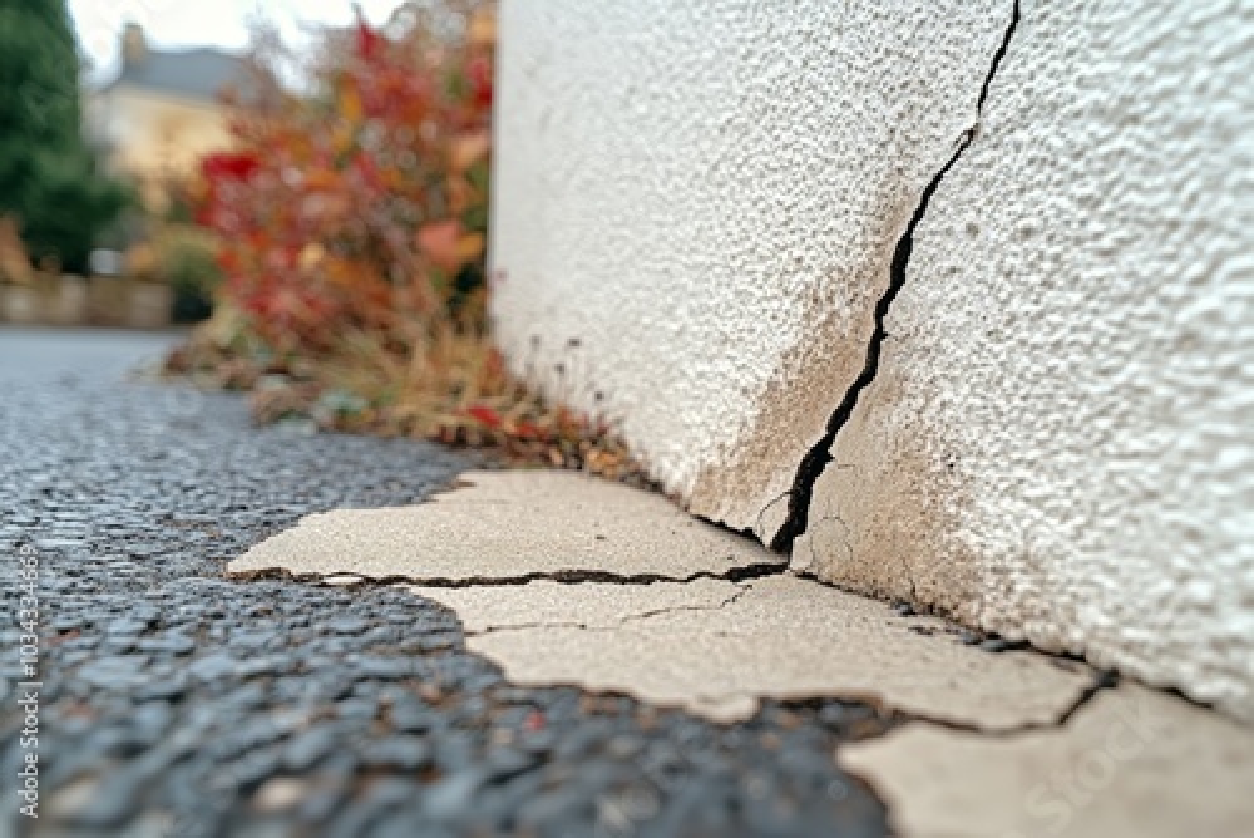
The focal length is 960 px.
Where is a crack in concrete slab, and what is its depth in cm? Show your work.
Pixel: (515, 578)
Edge pixels: (234, 578), (786, 568)
Size in the image = √((786 − 234)² + (578 − 568)²) = 552 px
Physical size ≈ 35.6 cm
Depth = focal length × physical size / size in the image = 960 × 35.6 / 552 = 61.9 cm
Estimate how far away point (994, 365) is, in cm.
57.5
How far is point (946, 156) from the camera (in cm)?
59.0
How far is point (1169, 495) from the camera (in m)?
0.540
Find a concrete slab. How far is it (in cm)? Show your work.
Pixel: (771, 653)
Edge pixels: (450, 603), (1087, 683)
Size in the image = √((1087 − 450)² + (683 − 603)²) = 642 px
Physical size ≈ 37.3 cm
Depth = focal length × physical size / size in the image = 960 × 37.3 / 642 = 55.8 cm
